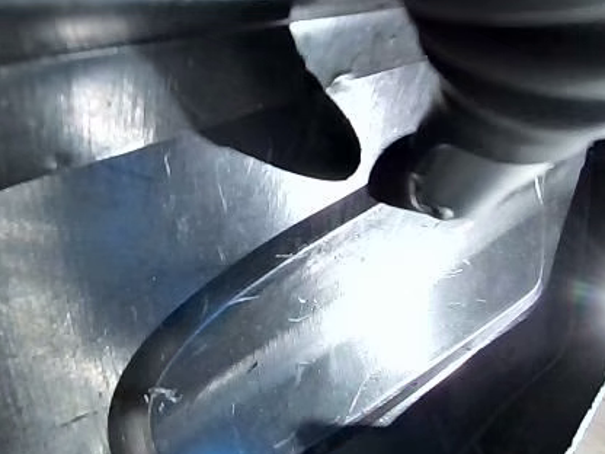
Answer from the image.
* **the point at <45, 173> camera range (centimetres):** 6.8
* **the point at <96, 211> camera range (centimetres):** 6.6
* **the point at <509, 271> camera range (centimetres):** 19.4
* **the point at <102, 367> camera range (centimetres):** 10.5
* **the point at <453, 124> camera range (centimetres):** 6.6
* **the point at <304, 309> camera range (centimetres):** 14.1
